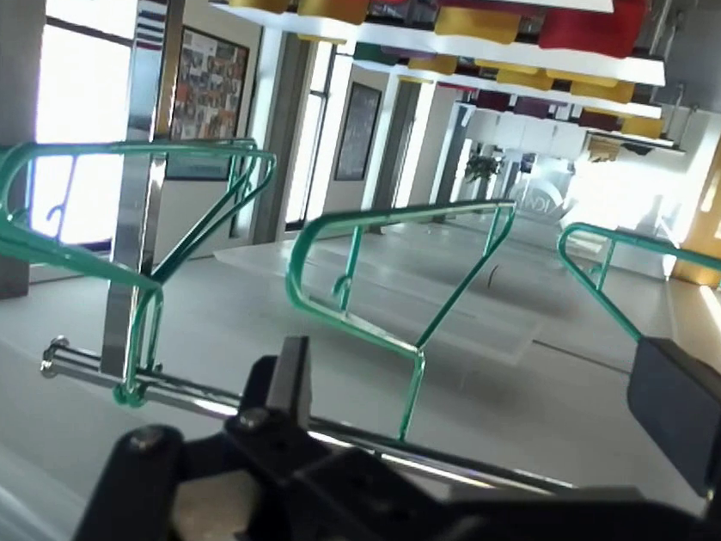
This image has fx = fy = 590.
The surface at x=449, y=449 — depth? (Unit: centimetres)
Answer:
roughly 310 centimetres
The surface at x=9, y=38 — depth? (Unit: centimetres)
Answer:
roughly 335 centimetres
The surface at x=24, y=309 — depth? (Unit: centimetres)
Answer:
roughly 369 centimetres
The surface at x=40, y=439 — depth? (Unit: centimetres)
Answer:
roughly 172 centimetres
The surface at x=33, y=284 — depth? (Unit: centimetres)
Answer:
roughly 411 centimetres
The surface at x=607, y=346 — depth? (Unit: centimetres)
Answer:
roughly 541 centimetres
